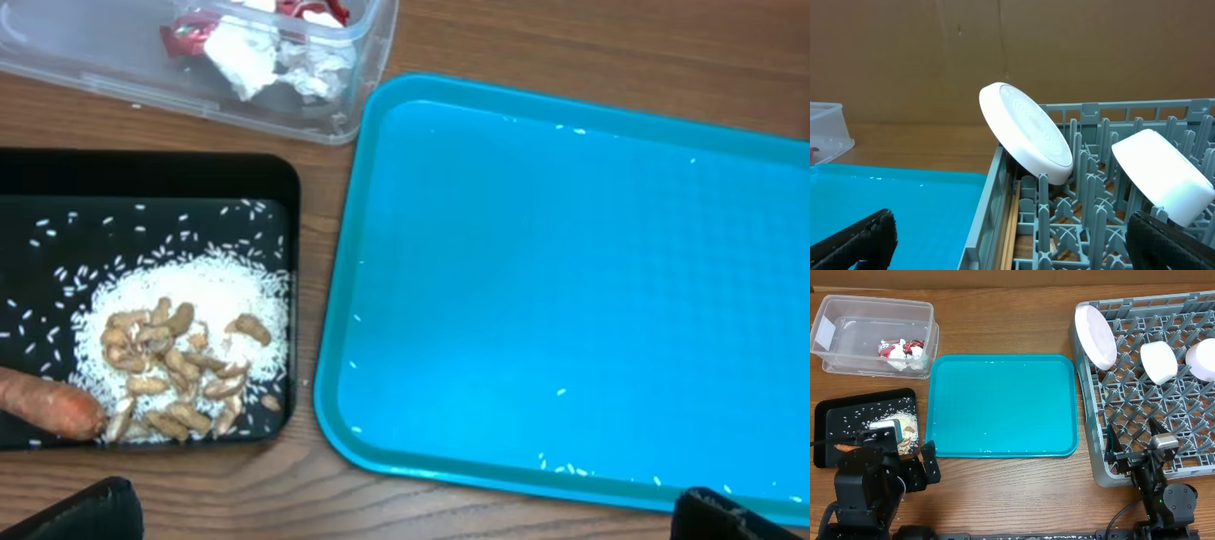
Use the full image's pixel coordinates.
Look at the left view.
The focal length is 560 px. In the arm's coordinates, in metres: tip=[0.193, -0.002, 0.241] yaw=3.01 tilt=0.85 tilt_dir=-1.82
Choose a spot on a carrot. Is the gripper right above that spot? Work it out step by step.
Carrot: pixel (5, 387)
Where the gripper would land: (350, 527)
Offset right in the picture: about -0.195 m
Offset up in the picture: about 0.070 m
Picture right, in the arm's axes = (cos(yaw), sin(yaw)) = (cos(3.01), sin(3.01)) = (-0.991, 0.131)
Picture up, in the arm's axes = (-sin(yaw), cos(yaw)) = (-0.131, -0.991)
Move = offset right * picture right + offset up * picture up = -0.195 * (-0.991, 0.131) + 0.070 * (-0.131, -0.991) = (0.184, -0.095) m
Target = tip + move = (0.193, -0.002) + (0.184, -0.095) = (0.377, -0.097) m
Distance to move = sqrt(0.184^2 + (-0.095)^2) = 0.207 m
Lined up (within 0.02 m)? 0.207 >= 0.02, so no
